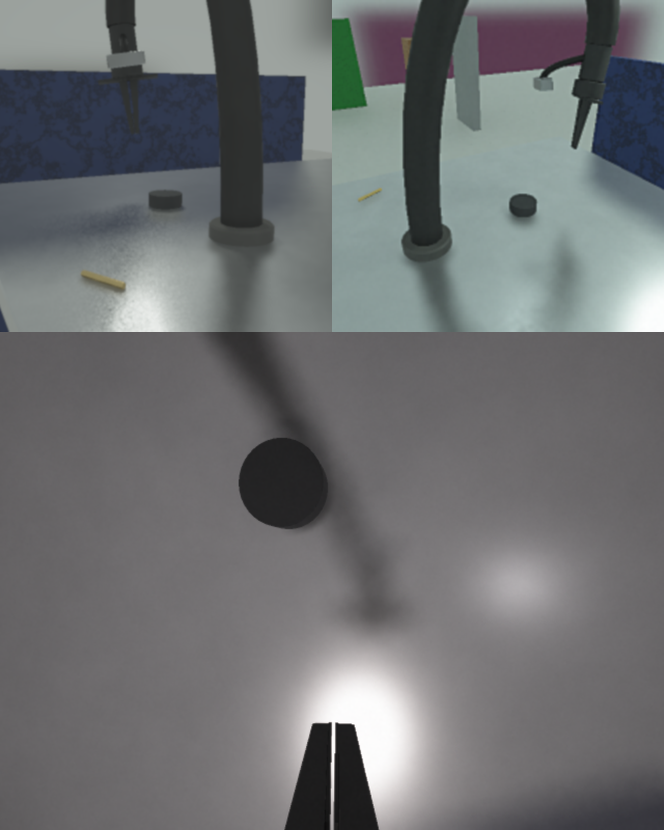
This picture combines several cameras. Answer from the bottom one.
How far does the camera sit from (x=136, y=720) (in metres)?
0.277

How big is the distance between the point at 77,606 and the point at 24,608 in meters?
0.052

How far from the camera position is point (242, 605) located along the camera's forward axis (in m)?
0.255

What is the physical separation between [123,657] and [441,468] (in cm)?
29.3

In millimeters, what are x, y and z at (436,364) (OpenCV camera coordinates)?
(71, -147, 221)

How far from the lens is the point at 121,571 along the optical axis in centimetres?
26.6

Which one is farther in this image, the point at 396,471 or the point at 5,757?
the point at 5,757

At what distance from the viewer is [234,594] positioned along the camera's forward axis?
10.03 inches

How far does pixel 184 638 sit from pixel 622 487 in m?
0.333

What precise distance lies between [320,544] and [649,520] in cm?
21.8

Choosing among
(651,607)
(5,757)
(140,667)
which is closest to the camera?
(651,607)

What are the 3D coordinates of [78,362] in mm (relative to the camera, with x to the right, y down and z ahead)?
(-199, -171, 254)

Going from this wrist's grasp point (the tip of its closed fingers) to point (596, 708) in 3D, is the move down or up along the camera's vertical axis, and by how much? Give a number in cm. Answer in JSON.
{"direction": "down", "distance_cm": 2.9}

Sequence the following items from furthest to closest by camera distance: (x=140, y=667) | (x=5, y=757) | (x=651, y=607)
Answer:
(x=5, y=757) → (x=140, y=667) → (x=651, y=607)

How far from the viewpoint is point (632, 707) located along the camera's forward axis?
22.4cm

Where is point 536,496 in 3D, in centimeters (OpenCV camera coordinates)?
(13.9, -5.7, 22.0)

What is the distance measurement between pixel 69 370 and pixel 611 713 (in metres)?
0.479

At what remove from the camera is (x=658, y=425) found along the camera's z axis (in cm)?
20.7

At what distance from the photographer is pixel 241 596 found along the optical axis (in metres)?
0.254

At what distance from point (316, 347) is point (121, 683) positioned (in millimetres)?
306

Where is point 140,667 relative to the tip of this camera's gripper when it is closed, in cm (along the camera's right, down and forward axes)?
(-16.2, 1.2, 14.1)

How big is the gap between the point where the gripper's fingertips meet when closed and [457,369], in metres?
0.237

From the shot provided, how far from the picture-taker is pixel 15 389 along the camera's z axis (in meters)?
0.264

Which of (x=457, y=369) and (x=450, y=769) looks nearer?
(x=457, y=369)

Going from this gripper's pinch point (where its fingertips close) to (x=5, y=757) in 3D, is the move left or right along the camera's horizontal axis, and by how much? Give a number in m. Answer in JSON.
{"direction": "left", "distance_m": 0.301}

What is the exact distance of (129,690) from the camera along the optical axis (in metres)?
0.275
